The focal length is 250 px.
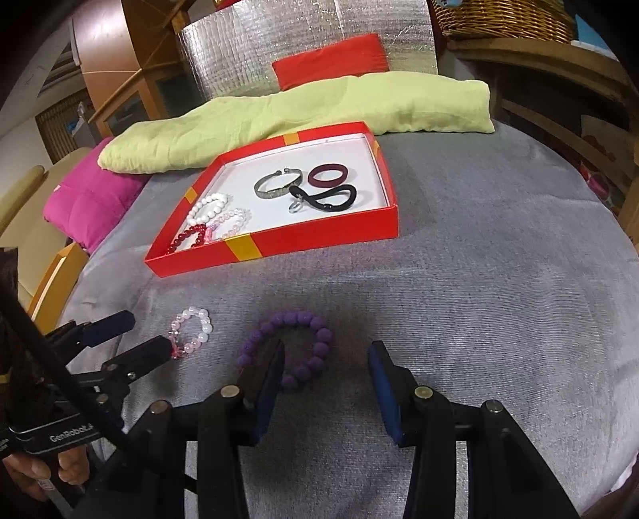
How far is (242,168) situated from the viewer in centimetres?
37.1

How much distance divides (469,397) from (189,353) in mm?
195

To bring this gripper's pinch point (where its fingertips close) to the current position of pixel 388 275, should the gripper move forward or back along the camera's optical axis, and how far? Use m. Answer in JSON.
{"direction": "forward", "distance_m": 0.042}

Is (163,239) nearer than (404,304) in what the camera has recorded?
No

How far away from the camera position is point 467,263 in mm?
163

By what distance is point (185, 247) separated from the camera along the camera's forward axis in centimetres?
26.2

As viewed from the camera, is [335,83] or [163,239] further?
[335,83]

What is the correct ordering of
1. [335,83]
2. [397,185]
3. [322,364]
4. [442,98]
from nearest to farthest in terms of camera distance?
[322,364] → [397,185] → [442,98] → [335,83]

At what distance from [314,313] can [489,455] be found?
0.14 meters

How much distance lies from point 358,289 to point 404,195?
0.424 feet

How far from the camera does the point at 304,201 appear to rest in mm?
247

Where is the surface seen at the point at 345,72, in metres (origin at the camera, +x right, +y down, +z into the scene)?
(0.074, -0.716, 0.615)

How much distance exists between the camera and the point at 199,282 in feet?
0.71

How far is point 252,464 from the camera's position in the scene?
110 mm

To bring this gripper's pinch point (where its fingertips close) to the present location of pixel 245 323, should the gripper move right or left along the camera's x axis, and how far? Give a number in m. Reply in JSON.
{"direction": "left", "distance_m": 0.059}

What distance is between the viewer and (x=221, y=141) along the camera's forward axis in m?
0.38

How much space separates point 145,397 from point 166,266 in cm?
13.9

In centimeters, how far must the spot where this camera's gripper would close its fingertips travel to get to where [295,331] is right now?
3.6

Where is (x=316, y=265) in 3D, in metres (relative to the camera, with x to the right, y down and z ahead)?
(-0.006, -0.012, 0.192)

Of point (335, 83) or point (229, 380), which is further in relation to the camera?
point (335, 83)

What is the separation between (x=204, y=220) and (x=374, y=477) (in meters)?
0.31

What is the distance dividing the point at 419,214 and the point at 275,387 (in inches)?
7.49

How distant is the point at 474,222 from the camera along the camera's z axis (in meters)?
0.19

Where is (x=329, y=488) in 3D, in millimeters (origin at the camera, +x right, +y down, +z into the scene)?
(3, 111, 97)

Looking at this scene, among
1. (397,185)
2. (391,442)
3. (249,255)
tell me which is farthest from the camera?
(397,185)

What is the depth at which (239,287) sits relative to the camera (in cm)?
19.7

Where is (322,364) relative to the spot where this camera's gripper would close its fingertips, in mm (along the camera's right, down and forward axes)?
(-2, 12, 9)
